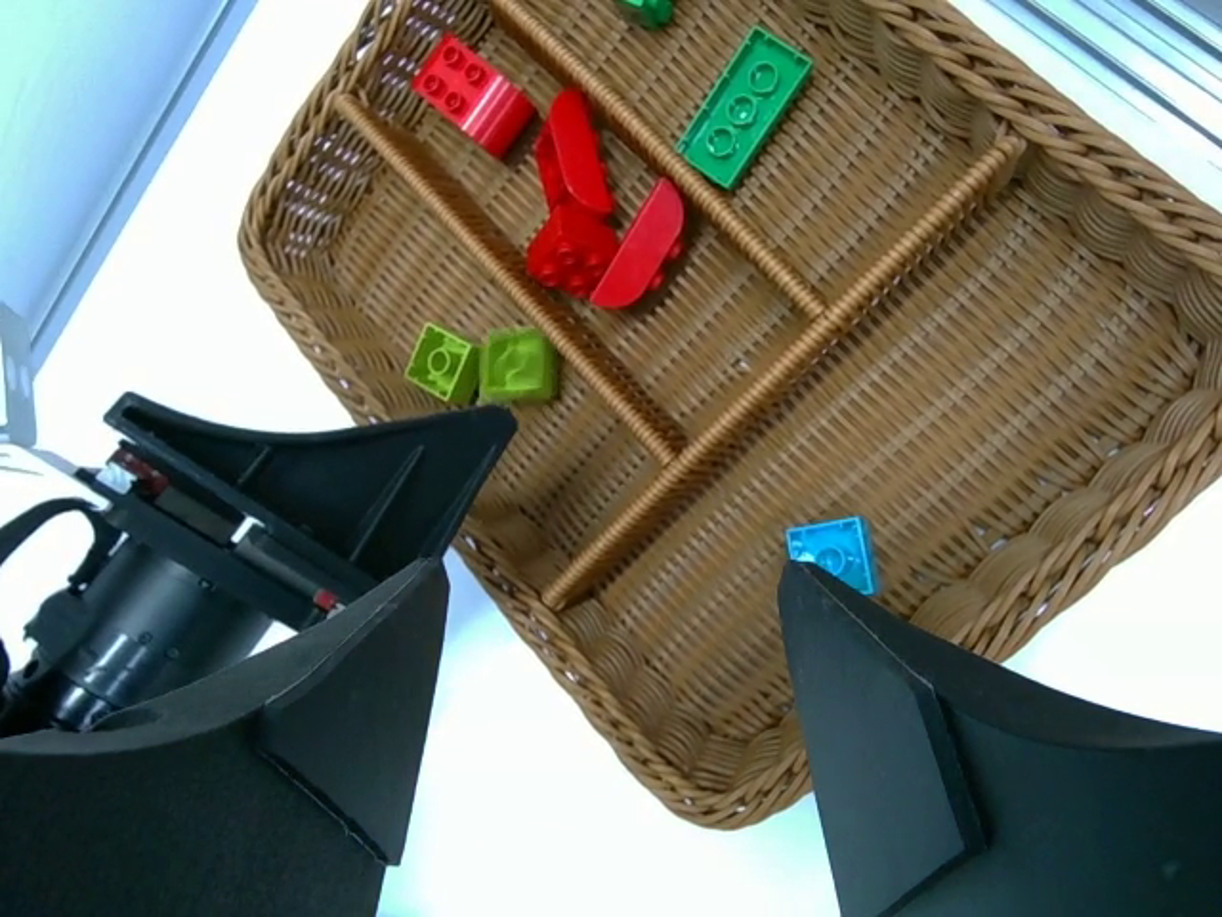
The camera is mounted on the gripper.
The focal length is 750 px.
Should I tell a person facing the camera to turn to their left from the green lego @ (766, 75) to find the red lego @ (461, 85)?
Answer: No
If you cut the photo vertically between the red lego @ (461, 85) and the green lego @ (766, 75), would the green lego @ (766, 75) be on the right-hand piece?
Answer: Yes
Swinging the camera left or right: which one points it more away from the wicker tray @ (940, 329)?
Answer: Left
